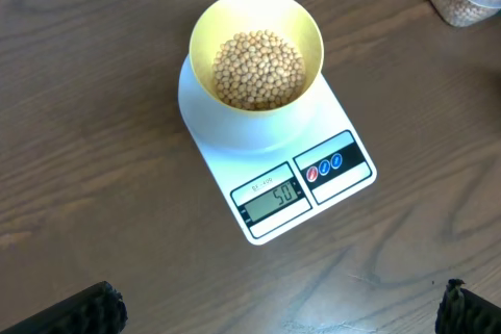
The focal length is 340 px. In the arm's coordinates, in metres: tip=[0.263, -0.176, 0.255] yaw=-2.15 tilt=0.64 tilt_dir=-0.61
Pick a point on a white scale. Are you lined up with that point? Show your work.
White scale: pixel (282, 183)
Going straight down, the gripper lands at: (275, 267)
Gap right in the picture ≈ 0.006 m
Gap up in the picture ≈ 0.084 m
Picture right, in the arm's axes = (cos(yaw), sin(yaw)) = (cos(-2.15), sin(-2.15)) = (-0.547, -0.837)
Picture up, in the arm's axes = (-sin(yaw), cos(yaw)) = (0.837, -0.547)
Move = gap right × picture right + gap up × picture up = 0.006 × (-0.547, -0.837) + 0.084 × (0.837, -0.547) = (0.067, -0.051) m
New position = tip + move = (0.263, -0.176) + (0.067, -0.051) = (0.330, -0.227) m
Distance to move = √(0.067² + (-0.051)²) = 0.084 m
Lined up (within 0.02 m)? 0.084 ≥ 0.02, so no
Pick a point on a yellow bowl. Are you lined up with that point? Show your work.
Yellow bowl: pixel (213, 29)
Going straight down, the gripper lands at: (275, 267)
Gap right in the picture ≈ -0.063 m
Gap up in the picture ≈ 0.222 m
Picture right, in the arm's axes = (cos(yaw), sin(yaw)) = (cos(-2.15), sin(-2.15)) = (-0.547, -0.837)
Picture up, in the arm's axes = (-sin(yaw), cos(yaw)) = (0.837, -0.547)
Move = gap right × picture right + gap up × picture up = -0.063 × (-0.547, -0.837) + 0.222 × (0.837, -0.547) = (0.220, -0.069) m
New position = tip + move = (0.263, -0.176) + (0.220, -0.069) = (0.483, -0.245) m
Distance to move = √(0.220² + (-0.069)²) = 0.231 m
Lined up (within 0.02 m)? 0.231 ≥ 0.02, so no
